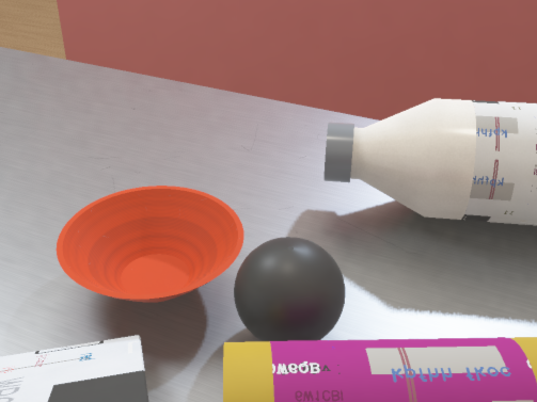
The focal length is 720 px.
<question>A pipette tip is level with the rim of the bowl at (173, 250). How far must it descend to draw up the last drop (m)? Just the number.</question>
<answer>0.022</answer>
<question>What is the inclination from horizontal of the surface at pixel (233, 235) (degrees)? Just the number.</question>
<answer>45</answer>
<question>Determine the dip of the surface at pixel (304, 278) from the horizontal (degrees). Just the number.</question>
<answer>37</answer>
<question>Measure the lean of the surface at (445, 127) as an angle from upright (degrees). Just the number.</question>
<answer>60</answer>
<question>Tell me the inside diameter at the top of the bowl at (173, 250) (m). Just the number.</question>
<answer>0.077</answer>
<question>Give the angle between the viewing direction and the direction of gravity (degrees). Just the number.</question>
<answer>56</answer>
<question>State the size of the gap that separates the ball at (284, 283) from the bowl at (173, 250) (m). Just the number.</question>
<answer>0.005</answer>
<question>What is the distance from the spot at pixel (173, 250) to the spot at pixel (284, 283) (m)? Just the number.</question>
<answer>0.088</answer>
